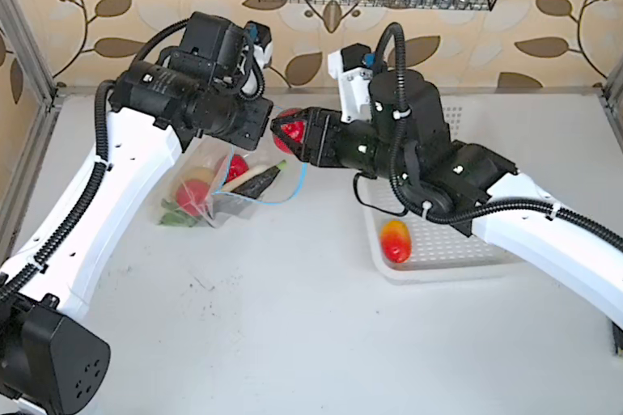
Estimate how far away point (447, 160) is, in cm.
60.0
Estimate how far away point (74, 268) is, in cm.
46.0
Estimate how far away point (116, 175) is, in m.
0.500
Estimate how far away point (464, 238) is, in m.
0.574
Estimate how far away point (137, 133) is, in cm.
52.0
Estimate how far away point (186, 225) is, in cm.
100.1
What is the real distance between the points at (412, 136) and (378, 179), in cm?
6.5
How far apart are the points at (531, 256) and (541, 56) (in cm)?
78.6
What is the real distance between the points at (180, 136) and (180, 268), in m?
0.485
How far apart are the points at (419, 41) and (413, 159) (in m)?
0.618
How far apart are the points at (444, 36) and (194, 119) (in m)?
0.741
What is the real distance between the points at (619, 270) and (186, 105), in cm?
39.3
